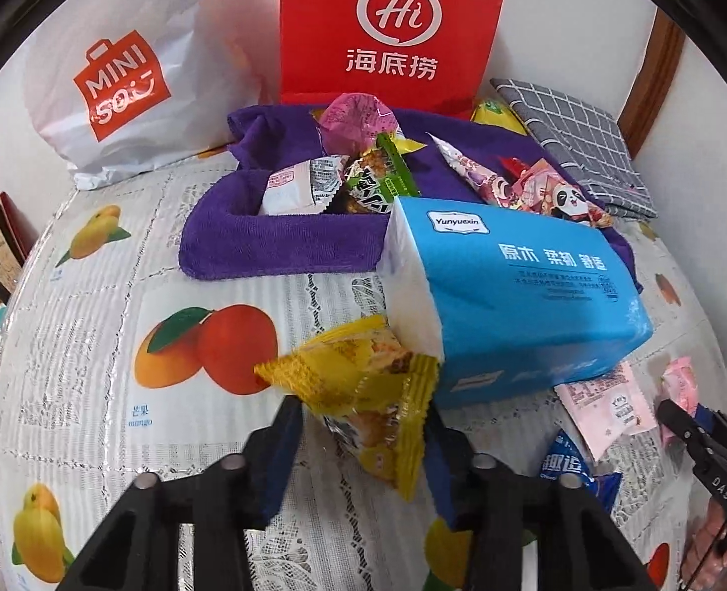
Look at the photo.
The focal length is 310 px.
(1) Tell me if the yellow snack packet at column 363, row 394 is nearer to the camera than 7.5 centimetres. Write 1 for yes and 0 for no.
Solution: 0
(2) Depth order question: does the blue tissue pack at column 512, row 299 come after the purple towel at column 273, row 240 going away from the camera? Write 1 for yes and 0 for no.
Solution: 0
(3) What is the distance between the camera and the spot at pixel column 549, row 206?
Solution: 22.0 centimetres
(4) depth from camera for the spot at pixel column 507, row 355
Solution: 10.2 centimetres
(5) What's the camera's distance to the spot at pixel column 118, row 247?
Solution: 17.7 centimetres
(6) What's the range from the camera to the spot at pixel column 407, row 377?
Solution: 9.6 centimetres
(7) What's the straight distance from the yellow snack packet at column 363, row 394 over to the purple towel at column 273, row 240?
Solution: 9.9 centimetres
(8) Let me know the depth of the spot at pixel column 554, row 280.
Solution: 11.7 centimetres
